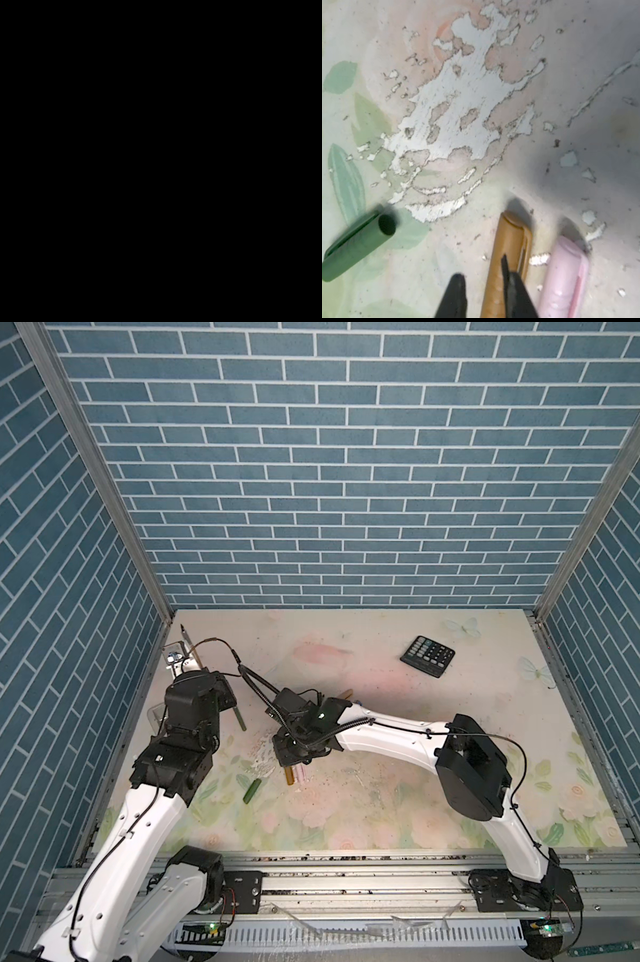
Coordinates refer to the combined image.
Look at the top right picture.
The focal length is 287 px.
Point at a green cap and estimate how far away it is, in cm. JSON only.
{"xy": [358, 249], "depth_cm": 16.0}
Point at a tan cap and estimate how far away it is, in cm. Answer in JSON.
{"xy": [516, 232], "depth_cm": 13.0}
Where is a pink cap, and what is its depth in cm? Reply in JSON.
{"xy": [563, 285], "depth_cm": 12.5}
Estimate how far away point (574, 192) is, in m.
0.13
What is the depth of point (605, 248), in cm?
12.8
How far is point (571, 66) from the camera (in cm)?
12.5
